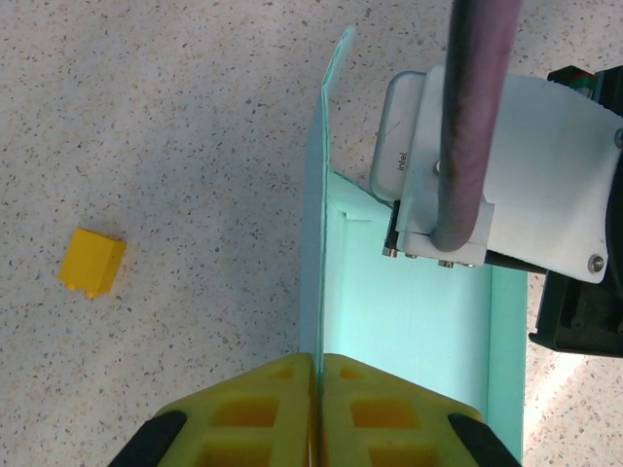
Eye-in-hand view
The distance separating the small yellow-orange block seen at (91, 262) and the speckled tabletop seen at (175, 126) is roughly 11.3 cm.
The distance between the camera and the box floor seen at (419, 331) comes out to 24.5 cm.
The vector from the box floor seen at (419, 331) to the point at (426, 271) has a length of 3.9 cm.
